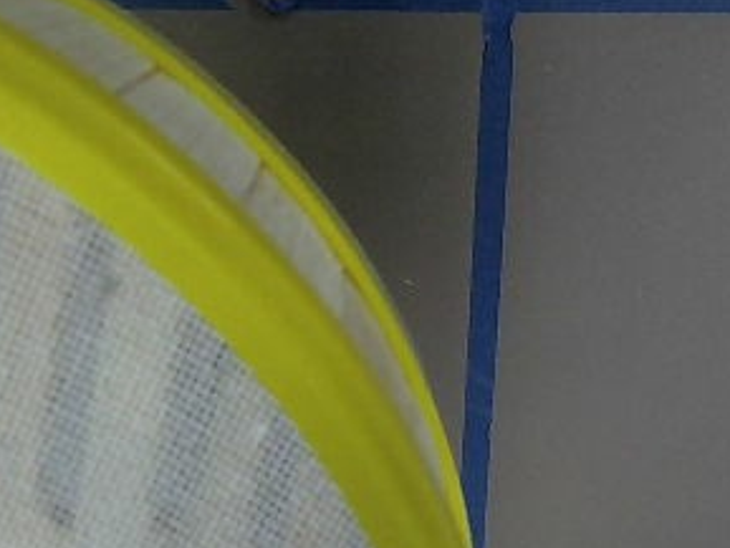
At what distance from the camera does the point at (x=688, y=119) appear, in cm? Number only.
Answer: 38.0
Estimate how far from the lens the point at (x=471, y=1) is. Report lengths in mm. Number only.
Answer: 365
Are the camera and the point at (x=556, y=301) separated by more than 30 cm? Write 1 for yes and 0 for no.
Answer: 1
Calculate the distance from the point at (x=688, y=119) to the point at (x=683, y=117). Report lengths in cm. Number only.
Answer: 0.2
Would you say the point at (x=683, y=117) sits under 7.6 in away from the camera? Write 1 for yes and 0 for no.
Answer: 0
